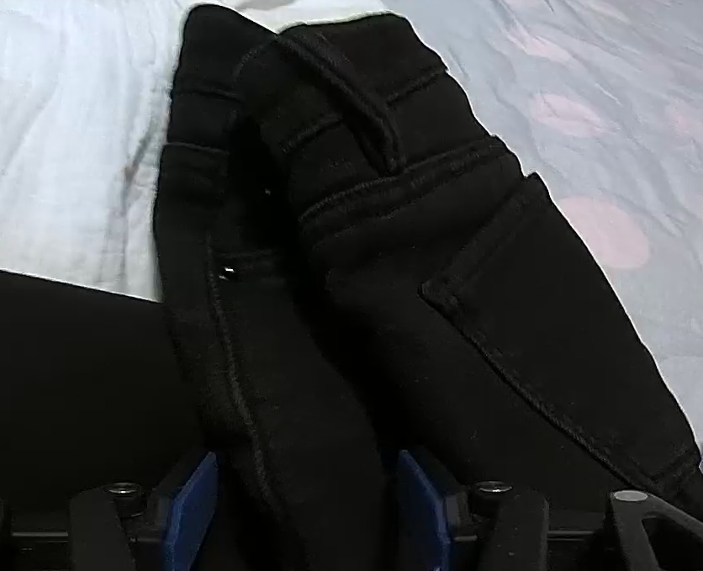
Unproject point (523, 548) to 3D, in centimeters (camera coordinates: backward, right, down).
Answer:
(-8.0, 2.4, 3.6)

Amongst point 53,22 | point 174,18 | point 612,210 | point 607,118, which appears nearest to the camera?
point 53,22

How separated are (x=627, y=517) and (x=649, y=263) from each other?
0.347m

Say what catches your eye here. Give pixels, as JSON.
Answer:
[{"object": "black jeans", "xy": [392, 272]}]

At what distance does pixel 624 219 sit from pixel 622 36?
1.312 ft

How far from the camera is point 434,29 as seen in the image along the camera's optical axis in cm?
56.0

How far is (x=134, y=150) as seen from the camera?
0.174m

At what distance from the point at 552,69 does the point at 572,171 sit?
6.69 inches

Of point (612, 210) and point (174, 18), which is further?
point (612, 210)

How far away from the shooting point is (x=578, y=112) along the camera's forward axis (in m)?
0.511

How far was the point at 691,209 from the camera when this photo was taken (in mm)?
452

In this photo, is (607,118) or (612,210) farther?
(607,118)

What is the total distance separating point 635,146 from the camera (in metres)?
0.496

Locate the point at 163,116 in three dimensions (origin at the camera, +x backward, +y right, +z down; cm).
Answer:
(-18.5, -5.8, -5.3)

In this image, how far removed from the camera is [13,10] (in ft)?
0.619

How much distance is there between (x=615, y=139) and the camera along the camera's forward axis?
1.620 feet

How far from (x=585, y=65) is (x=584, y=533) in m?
0.596

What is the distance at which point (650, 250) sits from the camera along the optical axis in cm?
40.2
